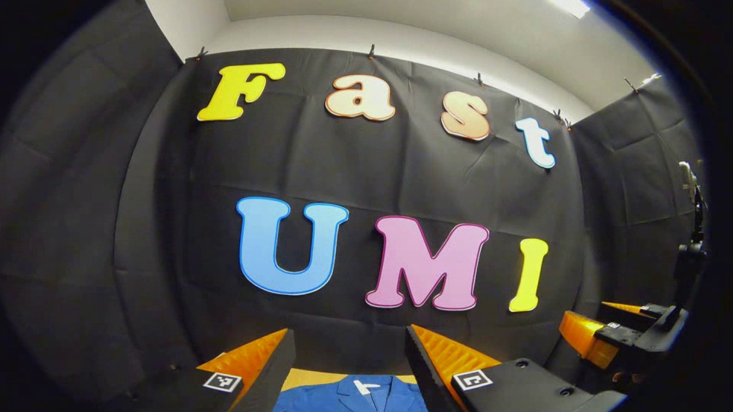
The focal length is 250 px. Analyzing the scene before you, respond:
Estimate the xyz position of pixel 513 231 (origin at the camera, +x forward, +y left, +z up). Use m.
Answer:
(0.659, -0.465, -0.078)

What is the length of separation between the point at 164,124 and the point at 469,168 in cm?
105.1

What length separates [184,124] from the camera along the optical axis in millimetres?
626

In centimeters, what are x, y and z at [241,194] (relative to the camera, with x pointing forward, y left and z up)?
(60.7, 34.4, 4.1)

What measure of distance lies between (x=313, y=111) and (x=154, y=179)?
23.14 inches

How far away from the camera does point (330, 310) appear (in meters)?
0.59

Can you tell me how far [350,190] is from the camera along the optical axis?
640 millimetres

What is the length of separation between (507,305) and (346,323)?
0.52m

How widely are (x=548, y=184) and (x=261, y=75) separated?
3.647 ft

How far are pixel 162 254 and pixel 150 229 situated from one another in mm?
103

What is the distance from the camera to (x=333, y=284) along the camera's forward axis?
1.968 ft

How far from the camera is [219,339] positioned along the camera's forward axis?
0.55 m

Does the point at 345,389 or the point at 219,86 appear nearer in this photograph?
the point at 345,389

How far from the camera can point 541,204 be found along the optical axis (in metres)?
0.68

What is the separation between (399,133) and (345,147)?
0.17 meters

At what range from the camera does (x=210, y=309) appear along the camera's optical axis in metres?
0.56

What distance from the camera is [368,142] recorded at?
666mm

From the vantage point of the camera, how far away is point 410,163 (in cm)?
66.9

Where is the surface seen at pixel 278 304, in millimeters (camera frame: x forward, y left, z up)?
(580, 238, -305)

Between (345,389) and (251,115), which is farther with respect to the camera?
(251,115)
